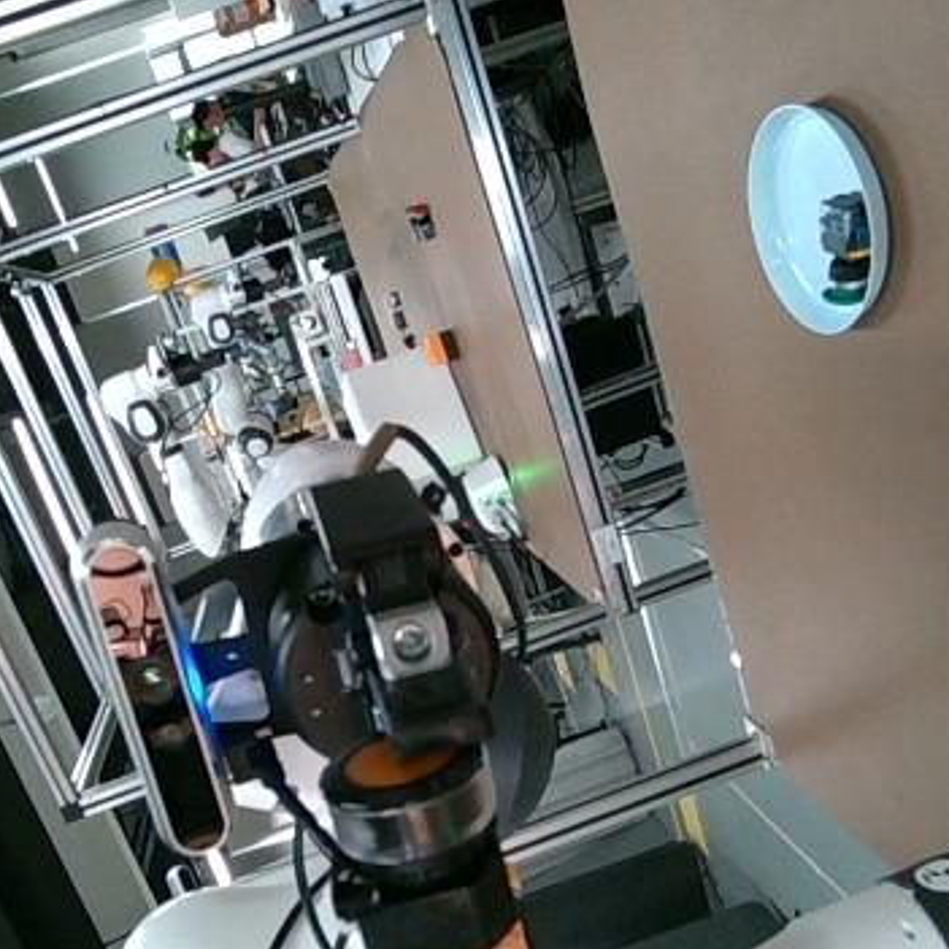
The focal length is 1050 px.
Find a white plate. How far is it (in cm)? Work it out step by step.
Location: (812, 158)
Edges: (819, 109), (819, 331)
Apparent size = 331 - 109 = 222 px
Physical size ≈ 18.2 cm
Depth = focal length * physical size / apparent size = 1050 * 18.2 / 222 = 86.1 cm
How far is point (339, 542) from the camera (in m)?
0.325
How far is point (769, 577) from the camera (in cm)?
126.1
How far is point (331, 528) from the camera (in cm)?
32.9
